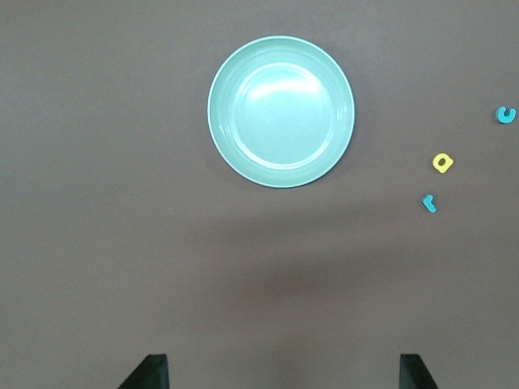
Q: how do i move the hand so it points straight at the green plate at (281, 110), left/right and up/down
Give it in inches.
A: left: 1.2, up: 6.8
Q: What's the camera depth reading for the green plate at (281, 110) in inches?
A: 21.2
